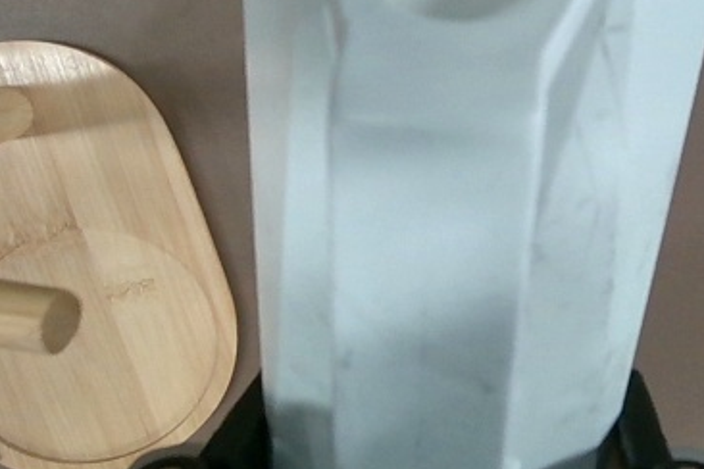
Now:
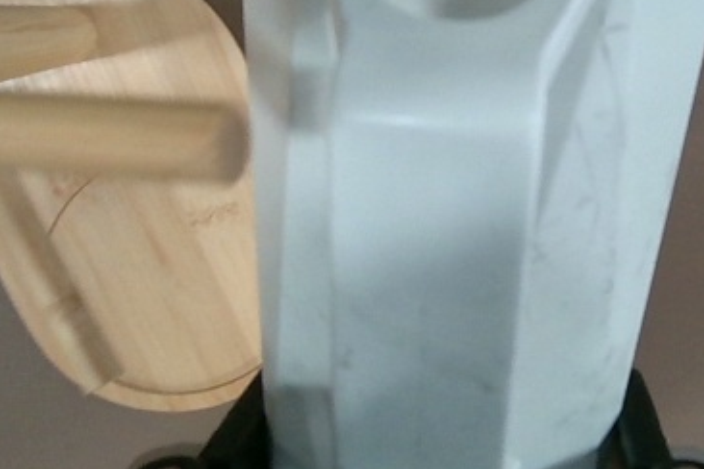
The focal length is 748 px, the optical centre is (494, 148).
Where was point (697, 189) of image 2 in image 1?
hidden
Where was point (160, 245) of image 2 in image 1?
hidden
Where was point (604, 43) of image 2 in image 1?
moved
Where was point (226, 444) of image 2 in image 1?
on the gripper
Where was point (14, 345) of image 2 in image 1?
out of view
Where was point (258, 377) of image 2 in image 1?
on the gripper
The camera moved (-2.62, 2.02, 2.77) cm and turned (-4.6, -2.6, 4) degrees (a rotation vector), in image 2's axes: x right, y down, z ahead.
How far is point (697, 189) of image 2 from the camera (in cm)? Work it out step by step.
Match in image 1: hidden, so can't triangulate
Depth by eye ≈ 43.0 cm
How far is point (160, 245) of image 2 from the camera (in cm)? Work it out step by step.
Match in image 1: hidden, so can't triangulate
Depth by eye ≈ 34.5 cm
